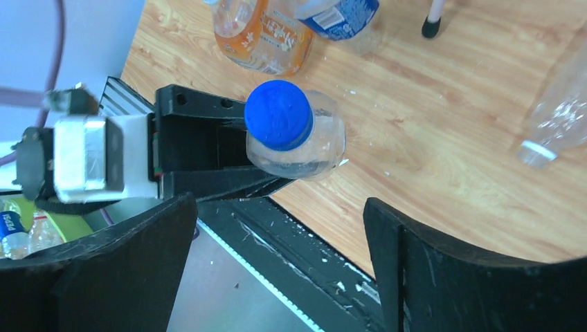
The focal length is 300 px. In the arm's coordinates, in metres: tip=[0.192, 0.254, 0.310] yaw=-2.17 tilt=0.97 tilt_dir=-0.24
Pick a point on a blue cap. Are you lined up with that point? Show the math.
Blue cap: at (277, 111)
Where the gripper would land if lowered vertically: (385, 177)
Error right in the image: about 0.010 m (measured parallel to the ground, though from here the point appears left of the landing spot)
Error up in the image: about 0.041 m
Image right, in the arm's axes = (cos(yaw), sin(yaw)) = (cos(-2.17), sin(-2.17)) = (-0.564, -0.826)
Image up, in the arm's axes = (-sin(yaw), cos(yaw)) = (0.826, -0.564)
Move = error right * image right + error up * image up = 0.010 * (-0.564, -0.826) + 0.041 * (0.826, -0.564) = (0.028, -0.031) m
New position = tip + move = (0.192, 0.254) + (0.028, -0.031) = (0.220, 0.223) m
Length of the move = sqrt(0.028^2 + (-0.031)^2) = 0.042 m
Lined up (within 0.02 m)? 0.042 >= 0.02, so no
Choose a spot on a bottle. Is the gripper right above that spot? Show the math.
Bottle: at (264, 39)
Where the gripper would land if lowered vertically: (385, 177)
Error right in the image: about -0.125 m
Error up in the image: about 0.175 m
Image right, in the arm's axes = (cos(yaw), sin(yaw)) = (cos(-2.17), sin(-2.17)) = (-0.564, -0.826)
Image up, in the arm's axes = (-sin(yaw), cos(yaw)) = (0.826, -0.564)
Move = error right * image right + error up * image up = -0.125 * (-0.564, -0.826) + 0.175 * (0.826, -0.564) = (0.215, 0.005) m
New position = tip + move = (0.192, 0.254) + (0.215, 0.005) = (0.407, 0.259) m
Length of the move = sqrt(0.215^2 + 0.005^2) = 0.215 m
Lined up (within 0.02 m)? 0.215 >= 0.02, so no
